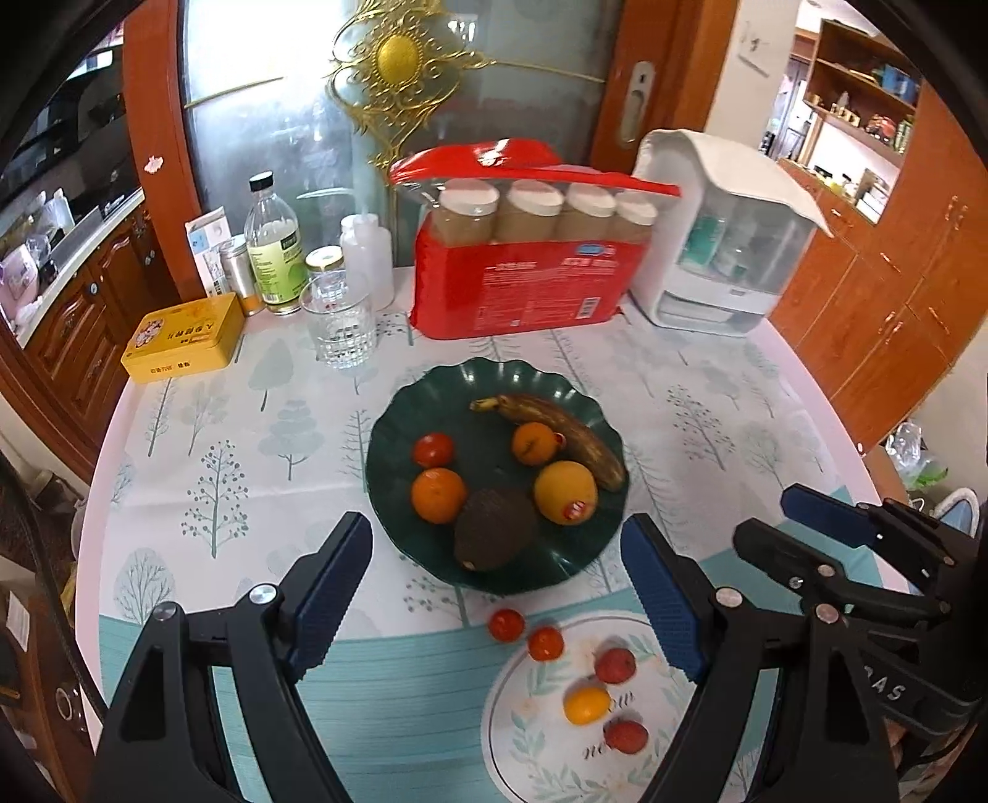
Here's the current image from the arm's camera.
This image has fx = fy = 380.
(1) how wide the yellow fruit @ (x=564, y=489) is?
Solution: 5.4 cm
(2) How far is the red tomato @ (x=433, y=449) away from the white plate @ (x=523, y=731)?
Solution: 25.7 cm
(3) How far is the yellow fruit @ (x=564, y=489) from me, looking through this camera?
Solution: 30.3 cm
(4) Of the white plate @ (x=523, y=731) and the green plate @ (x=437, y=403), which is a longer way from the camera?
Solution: the green plate
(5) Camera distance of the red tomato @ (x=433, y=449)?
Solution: 33.5 cm
